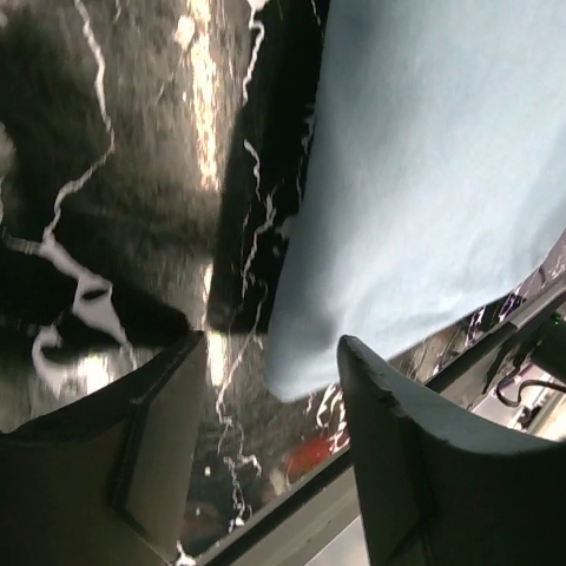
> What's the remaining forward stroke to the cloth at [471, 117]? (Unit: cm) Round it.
6 centimeters
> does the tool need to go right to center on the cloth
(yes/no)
yes
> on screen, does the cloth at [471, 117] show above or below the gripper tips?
above
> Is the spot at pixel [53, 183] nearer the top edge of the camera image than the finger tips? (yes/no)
yes
